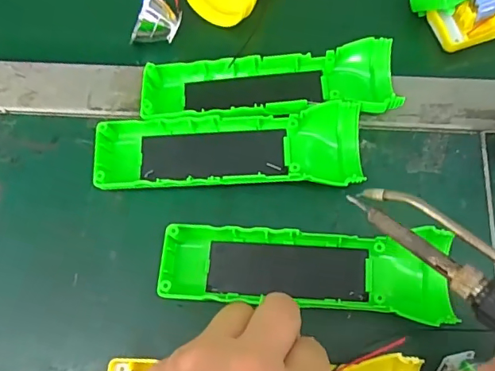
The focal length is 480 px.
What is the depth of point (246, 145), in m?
0.283
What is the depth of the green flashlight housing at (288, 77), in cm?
30.9
